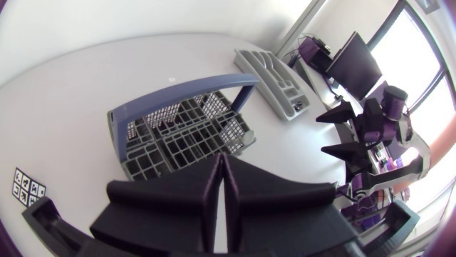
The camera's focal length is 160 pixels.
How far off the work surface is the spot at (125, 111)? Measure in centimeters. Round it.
21 cm
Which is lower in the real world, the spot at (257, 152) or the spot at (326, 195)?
the spot at (257, 152)
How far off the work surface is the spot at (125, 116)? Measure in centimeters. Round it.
21 cm
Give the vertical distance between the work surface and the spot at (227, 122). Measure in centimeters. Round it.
12 cm
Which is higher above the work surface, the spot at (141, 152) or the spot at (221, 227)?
the spot at (141, 152)
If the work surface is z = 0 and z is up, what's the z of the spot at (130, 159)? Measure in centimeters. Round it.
12 cm
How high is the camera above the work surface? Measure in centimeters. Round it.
33 cm
